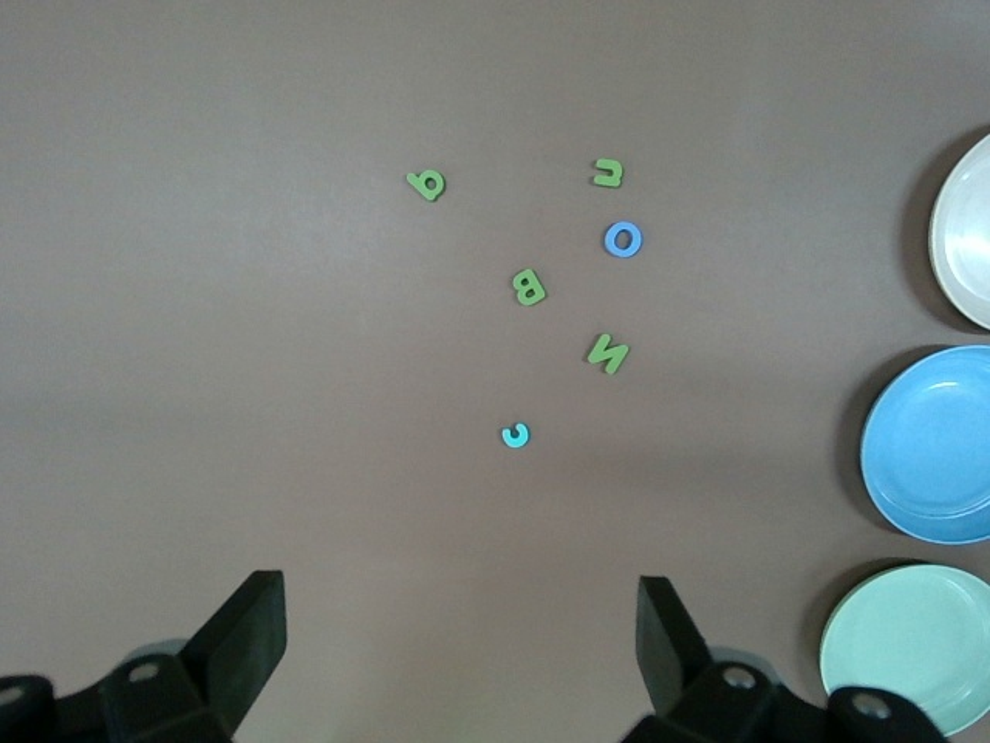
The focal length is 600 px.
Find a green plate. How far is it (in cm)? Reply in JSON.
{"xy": [908, 635], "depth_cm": 62.6}
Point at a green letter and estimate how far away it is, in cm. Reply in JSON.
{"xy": [531, 293], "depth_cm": 57.4}
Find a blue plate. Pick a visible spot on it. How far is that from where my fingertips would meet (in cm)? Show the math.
Where the fingertips would meet: pixel (462, 604), depth ≈ 16.4 cm
Blue plate: pixel (925, 434), depth ≈ 59.2 cm
Ahead = object depth - fingertip depth = 59.2 - 16.4 = 42.8 cm
Right of the fingertips ≈ 43.5 cm
Down from the fingertips ≈ -0.6 cm
Straight-line distance = √(ahead² + right² + down²) = √(42.8² + 43.5² + (-0.6)²) = 61.0 cm
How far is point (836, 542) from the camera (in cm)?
61.5
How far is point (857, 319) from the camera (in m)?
0.581
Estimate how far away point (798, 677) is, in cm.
63.8
